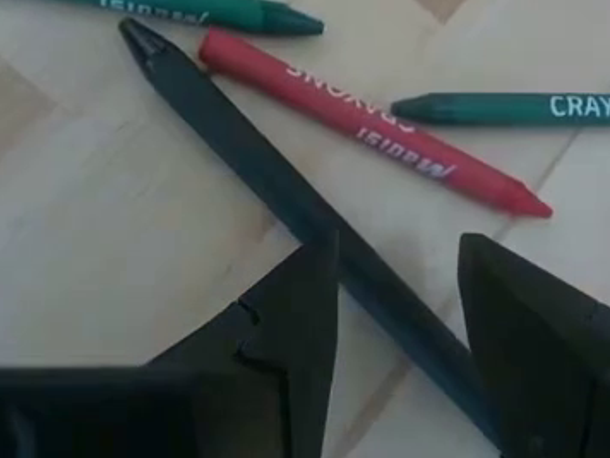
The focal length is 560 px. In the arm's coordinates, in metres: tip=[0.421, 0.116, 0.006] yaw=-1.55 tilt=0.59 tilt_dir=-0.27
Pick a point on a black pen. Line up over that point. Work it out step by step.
Black pen: at (297, 210)
Going straight down, the gripper lands at: (385, 254)
Error right in the image ≈ -0.019 m
Error up in the image ≈ 0.009 m
Image right, in the arm's axes = (cos(yaw), sin(yaw)) = (cos(-1.55), sin(-1.55)) = (0.021, -1.000)
Image up, in the arm's axes = (-sin(yaw), cos(yaw)) = (1.000, 0.021)
Move = error right · image right + error up · image up = -0.019 · (0.021, -1.000) + 0.009 · (1.000, 0.021) = (0.009, 0.019) m
New position = tip + move = (0.421, 0.116) + (0.009, 0.019) = (0.430, 0.135) m
Distance to move = √(0.009² + 0.019²) = 0.021 m
Already lined up (within 0.02 m)? 0.021 ≥ 0.02, so no
